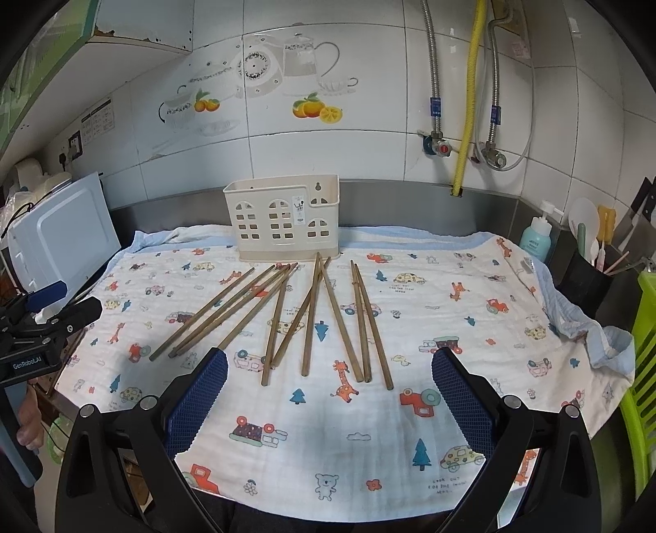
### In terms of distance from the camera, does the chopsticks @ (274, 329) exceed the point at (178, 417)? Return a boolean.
true

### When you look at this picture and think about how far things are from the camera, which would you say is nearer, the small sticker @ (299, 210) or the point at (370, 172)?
the small sticker @ (299, 210)

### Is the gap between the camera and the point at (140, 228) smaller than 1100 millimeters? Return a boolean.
true

